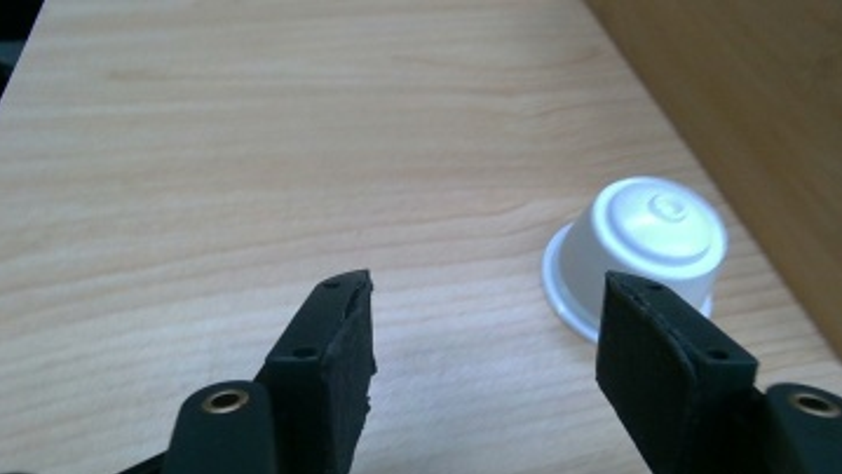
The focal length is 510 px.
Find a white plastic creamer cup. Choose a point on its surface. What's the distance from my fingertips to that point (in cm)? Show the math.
Where the fingertips would meet: at (482, 315), depth: about 11.4 cm
White plastic creamer cup: at (648, 233), depth: about 13.6 cm
Ahead = object depth - fingertip depth = 13.6 - 11.4 = 2.2 cm
Right of the fingertips: about 4.7 cm
Down from the fingertips: about -2.0 cm
Distance = sqrt(ahead^2 + right^2 + down^2) = sqrt(2.2^2 + 4.7^2 + (-2.0)^2) = 5.6 cm
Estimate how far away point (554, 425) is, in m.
0.139
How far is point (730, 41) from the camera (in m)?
0.177
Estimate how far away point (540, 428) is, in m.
0.138
